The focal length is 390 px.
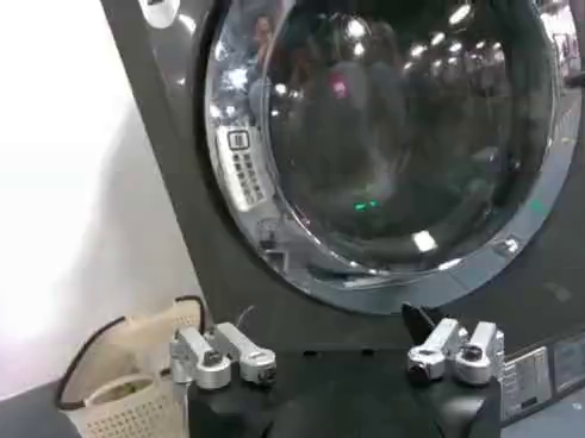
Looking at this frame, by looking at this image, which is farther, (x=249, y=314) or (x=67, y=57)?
(x=67, y=57)

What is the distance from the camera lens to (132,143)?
3.953 feet

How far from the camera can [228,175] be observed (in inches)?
19.41

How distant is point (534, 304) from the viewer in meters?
0.64

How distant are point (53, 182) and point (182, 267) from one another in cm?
43.4

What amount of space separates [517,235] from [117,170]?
3.531 ft

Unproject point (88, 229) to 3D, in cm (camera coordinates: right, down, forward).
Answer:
(-59.4, 3.0, 118.3)

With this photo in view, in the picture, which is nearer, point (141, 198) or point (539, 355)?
point (539, 355)

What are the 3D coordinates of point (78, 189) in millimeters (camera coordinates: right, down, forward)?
(-617, -84, 1170)

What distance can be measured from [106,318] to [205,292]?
2.745ft

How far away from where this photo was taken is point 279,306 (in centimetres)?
55.2

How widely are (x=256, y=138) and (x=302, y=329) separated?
27.4 centimetres

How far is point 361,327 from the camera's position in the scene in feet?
1.92

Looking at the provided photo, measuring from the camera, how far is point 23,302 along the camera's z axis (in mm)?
1152

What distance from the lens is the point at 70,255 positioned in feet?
3.85

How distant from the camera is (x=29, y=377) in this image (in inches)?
46.24

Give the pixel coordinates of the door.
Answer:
(393, 131)
